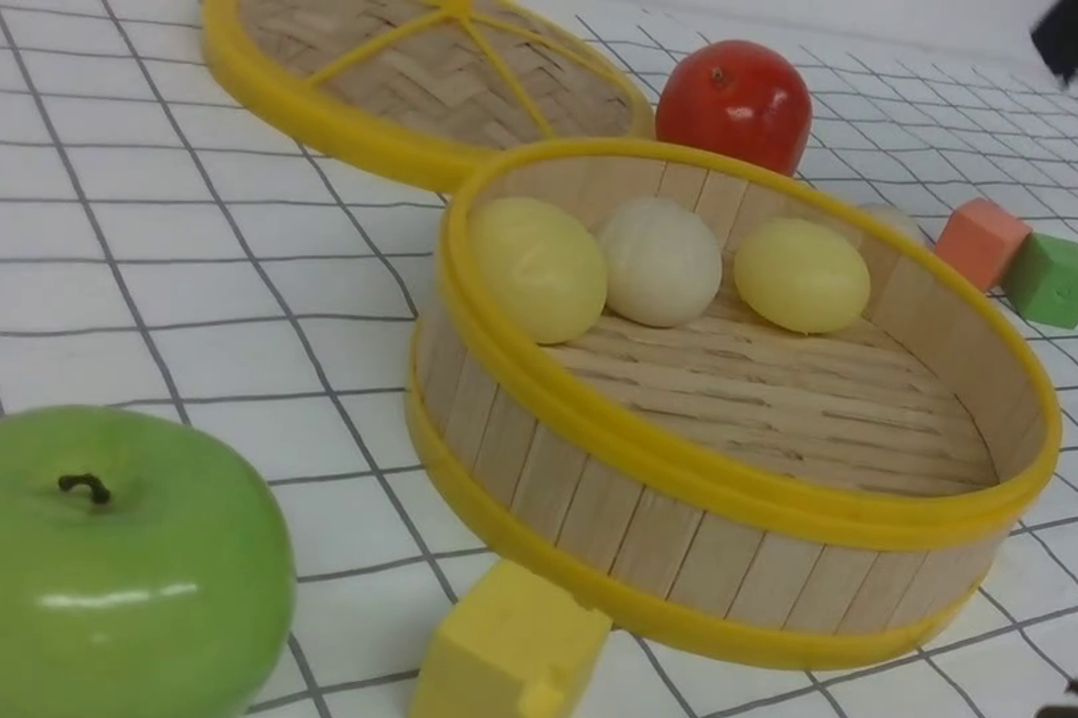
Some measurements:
1. Within the frame, could more equal-width items be lined up side by side to the left of the basket at pixel (x=766, y=483) than to its right?
Yes.
2. To get rid of the part of the basket at pixel (x=766, y=483) with a single half-width crop, which side should I cut away, left or right?
Right.
3. To put the orange cube at pixel (x=984, y=234) dead centre, is aiming the camera a bit more to the right the correct fix?
Yes.
